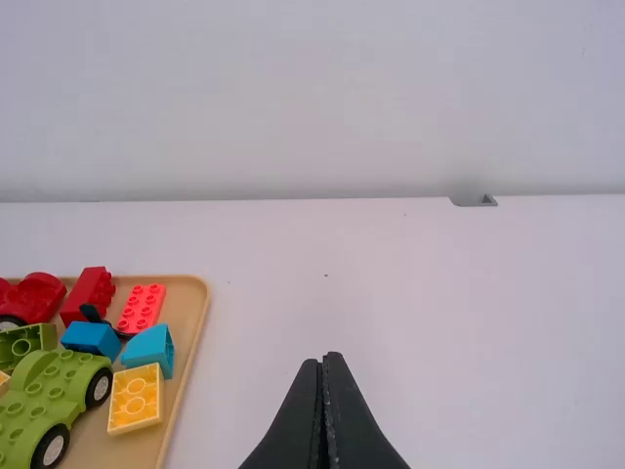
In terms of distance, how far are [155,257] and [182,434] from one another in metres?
0.231

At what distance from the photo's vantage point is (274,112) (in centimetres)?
52.4

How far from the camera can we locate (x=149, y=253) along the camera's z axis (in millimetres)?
451

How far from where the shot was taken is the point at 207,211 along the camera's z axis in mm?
537

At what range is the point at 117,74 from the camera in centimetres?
48.8

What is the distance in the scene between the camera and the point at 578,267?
432 mm

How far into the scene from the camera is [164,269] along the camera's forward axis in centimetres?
42.7

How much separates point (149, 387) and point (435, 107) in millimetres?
480

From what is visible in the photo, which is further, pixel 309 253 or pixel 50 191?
pixel 50 191

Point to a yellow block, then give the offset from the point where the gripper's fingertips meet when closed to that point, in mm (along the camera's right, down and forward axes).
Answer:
[135, 399], offset (-132, 79, 172)

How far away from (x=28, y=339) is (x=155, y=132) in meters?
0.323

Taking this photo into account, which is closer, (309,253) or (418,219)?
(309,253)

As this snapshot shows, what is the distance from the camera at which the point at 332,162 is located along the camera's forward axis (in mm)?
567

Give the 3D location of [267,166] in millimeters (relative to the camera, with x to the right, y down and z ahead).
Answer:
(-80, -106, 566)

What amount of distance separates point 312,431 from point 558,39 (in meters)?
0.603

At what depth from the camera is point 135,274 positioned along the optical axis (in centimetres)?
41.9

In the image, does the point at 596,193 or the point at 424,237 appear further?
the point at 596,193

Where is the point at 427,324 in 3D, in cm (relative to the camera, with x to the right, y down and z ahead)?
(10.0, 8.2, 36.0)
